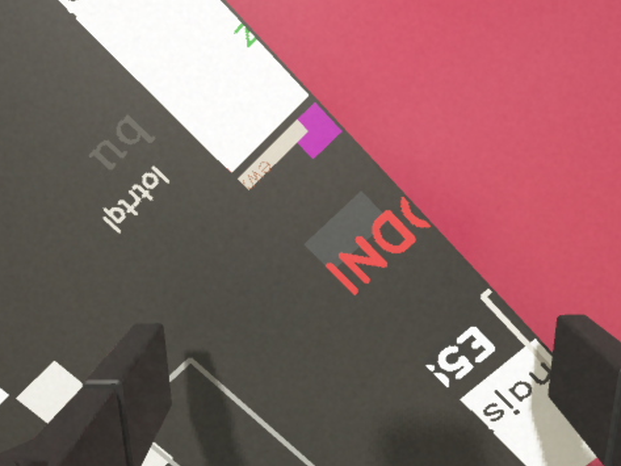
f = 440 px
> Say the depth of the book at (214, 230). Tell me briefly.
Along the camera's viewing axis, the book at (214, 230) is 0.126 meters out.
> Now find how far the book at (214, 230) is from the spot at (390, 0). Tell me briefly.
Between the spot at (390, 0) and the book at (214, 230), the distance is 0.084 meters.
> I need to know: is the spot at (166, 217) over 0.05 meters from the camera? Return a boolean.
true
